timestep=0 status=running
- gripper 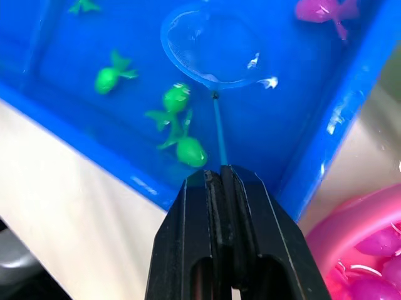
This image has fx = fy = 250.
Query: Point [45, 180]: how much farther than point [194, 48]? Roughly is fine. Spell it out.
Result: eight centimetres
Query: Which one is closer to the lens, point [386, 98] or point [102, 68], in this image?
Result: point [386, 98]
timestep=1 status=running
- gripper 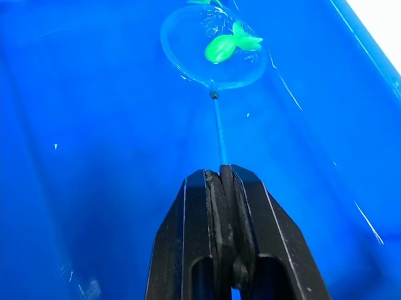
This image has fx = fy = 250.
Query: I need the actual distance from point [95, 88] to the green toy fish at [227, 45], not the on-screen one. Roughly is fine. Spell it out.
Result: nine centimetres
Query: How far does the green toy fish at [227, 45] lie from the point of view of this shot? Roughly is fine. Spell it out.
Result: seventeen centimetres
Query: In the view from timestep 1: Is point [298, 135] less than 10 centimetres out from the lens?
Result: no
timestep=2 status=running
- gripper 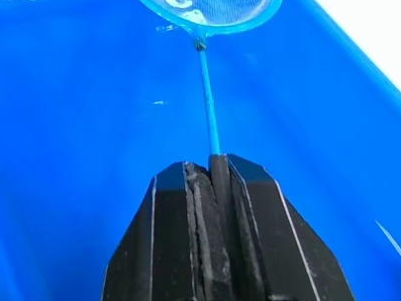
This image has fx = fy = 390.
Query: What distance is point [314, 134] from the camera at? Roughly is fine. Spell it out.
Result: twenty-two centimetres
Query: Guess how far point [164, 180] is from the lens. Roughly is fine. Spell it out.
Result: eight centimetres
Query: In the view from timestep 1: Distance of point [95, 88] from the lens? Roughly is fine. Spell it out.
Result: fifteen centimetres
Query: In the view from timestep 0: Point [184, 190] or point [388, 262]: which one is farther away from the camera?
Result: point [388, 262]
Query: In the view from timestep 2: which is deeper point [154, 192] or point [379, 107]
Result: point [379, 107]
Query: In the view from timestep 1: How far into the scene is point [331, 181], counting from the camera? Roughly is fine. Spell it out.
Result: sixteen centimetres
